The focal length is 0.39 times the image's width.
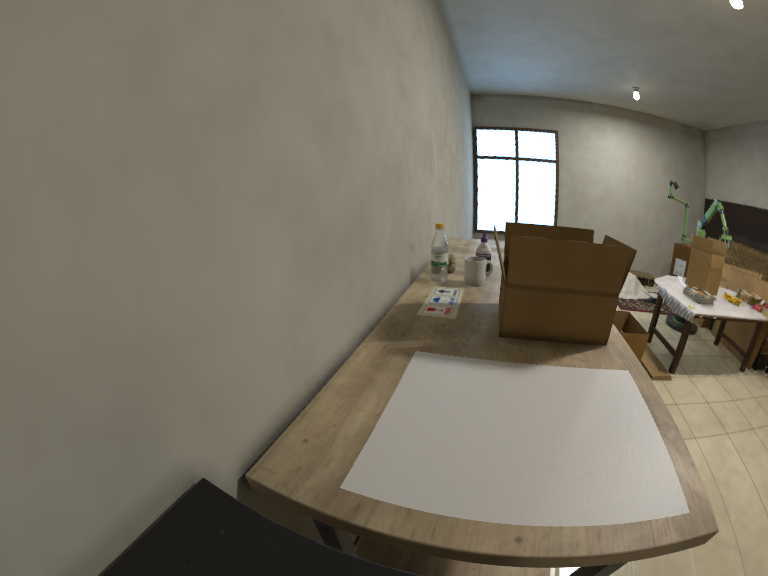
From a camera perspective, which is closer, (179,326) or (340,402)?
(179,326)

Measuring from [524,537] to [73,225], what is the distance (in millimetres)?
535

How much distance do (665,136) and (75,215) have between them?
5.943 metres

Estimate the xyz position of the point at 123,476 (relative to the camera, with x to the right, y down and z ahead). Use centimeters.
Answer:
(-26.0, 18.8, 17.3)

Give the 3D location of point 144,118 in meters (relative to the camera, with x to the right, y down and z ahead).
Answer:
(-0.225, -0.159, 0.184)

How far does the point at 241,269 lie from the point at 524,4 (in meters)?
2.632

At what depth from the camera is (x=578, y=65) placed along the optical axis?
7.025 ft

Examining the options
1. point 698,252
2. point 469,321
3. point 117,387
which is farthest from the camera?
point 698,252

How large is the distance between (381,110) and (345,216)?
363 mm

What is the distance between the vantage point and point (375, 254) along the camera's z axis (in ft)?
2.517

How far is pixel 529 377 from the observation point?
0.523 m

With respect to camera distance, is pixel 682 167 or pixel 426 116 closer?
pixel 426 116

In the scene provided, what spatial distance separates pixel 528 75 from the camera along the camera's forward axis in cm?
276.4

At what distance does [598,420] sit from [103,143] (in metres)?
0.730

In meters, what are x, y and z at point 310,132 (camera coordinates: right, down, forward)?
(-0.123, -0.260, 0.444)

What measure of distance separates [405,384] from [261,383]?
0.869 feet

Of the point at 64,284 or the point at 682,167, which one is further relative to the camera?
the point at 682,167

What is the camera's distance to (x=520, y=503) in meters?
0.276

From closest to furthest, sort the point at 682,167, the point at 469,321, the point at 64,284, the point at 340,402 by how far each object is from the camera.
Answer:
1. the point at 64,284
2. the point at 340,402
3. the point at 469,321
4. the point at 682,167

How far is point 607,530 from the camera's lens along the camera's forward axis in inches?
7.83

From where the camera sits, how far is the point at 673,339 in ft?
6.081

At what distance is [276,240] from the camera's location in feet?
1.330

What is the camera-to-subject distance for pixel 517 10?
1.441 m
